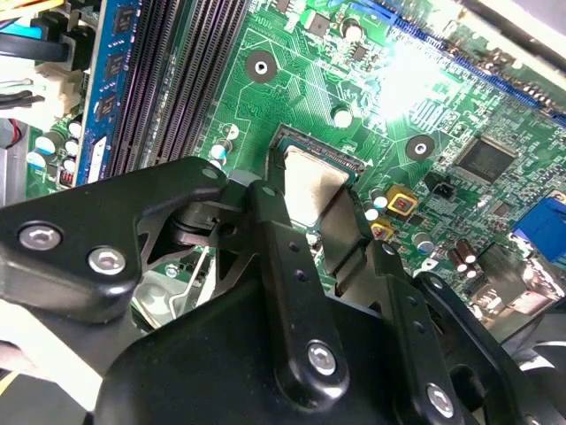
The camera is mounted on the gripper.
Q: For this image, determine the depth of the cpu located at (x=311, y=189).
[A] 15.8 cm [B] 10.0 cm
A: [A]
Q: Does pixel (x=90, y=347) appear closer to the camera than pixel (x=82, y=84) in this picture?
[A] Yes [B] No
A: [A]
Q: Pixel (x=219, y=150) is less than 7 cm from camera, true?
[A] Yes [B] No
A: [B]
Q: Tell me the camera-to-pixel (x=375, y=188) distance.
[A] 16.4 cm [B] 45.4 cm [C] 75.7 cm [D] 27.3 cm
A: [A]
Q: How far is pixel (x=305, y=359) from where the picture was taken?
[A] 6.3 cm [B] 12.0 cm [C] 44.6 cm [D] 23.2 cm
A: [A]
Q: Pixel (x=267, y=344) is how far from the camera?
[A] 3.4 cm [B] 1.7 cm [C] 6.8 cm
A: [C]
